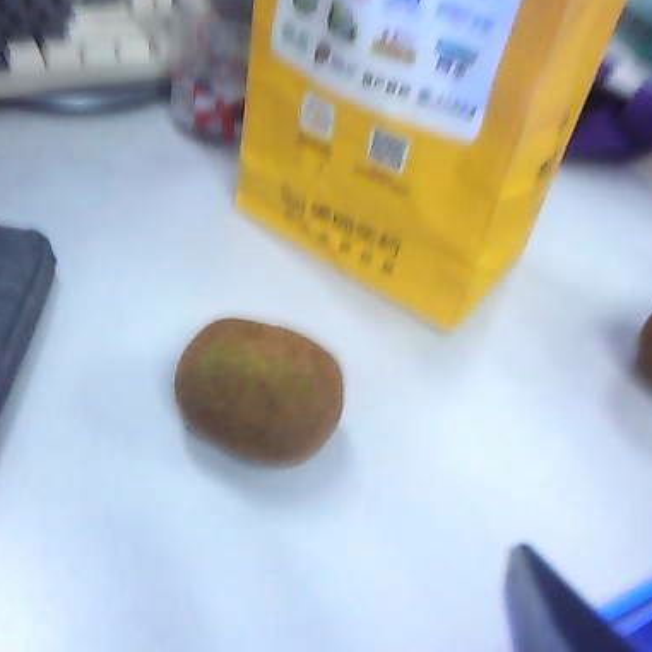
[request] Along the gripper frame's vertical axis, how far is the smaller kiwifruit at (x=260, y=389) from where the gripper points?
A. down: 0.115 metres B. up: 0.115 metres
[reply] A
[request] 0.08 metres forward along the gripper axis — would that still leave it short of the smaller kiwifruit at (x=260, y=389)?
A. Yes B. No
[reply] A
